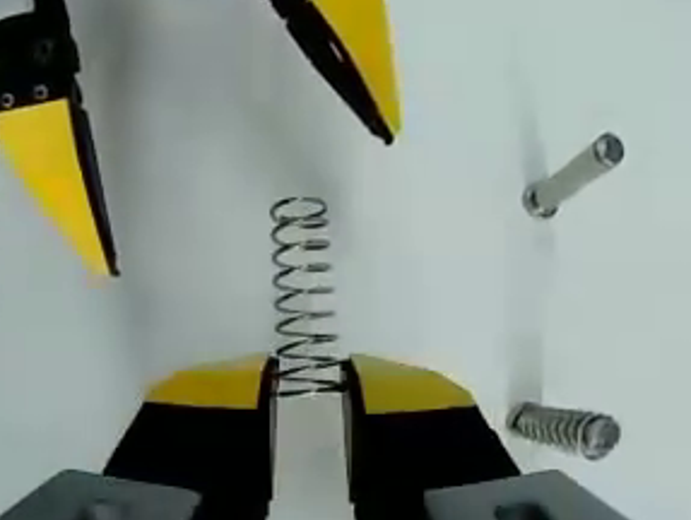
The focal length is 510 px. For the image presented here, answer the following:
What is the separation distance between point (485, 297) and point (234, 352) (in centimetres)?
10.2

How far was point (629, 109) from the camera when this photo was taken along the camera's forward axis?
0.245 metres

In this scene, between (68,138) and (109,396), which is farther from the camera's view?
(109,396)

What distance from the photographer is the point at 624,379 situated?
206mm

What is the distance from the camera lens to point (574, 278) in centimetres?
21.5

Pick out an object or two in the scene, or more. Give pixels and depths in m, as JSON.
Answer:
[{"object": "bare pin", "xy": [574, 174], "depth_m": 0.179}, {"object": "spring", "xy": [559, 432], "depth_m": 0.158}]

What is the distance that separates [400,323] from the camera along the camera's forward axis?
0.200 meters

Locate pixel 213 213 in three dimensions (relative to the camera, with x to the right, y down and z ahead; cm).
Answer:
(-5.3, -1.8, 20.0)

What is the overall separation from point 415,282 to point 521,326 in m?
0.050

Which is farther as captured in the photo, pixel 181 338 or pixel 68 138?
pixel 181 338

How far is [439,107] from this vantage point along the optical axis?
227 mm

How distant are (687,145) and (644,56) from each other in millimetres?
61

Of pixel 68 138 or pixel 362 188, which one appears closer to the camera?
pixel 68 138

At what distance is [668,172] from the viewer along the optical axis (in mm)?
239

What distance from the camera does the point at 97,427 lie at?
0.566 ft

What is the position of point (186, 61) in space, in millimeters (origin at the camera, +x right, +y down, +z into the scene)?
(-73, -91, 216)

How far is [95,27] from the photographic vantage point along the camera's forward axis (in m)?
0.214

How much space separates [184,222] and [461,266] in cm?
11.4
